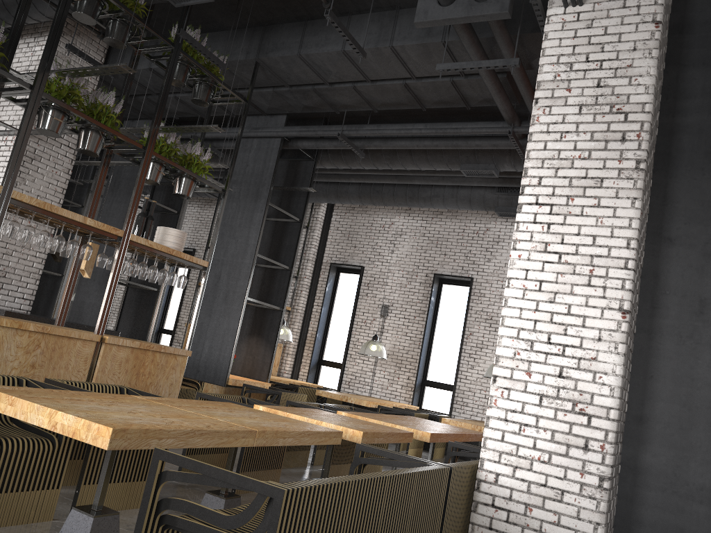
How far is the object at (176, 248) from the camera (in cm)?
676.4
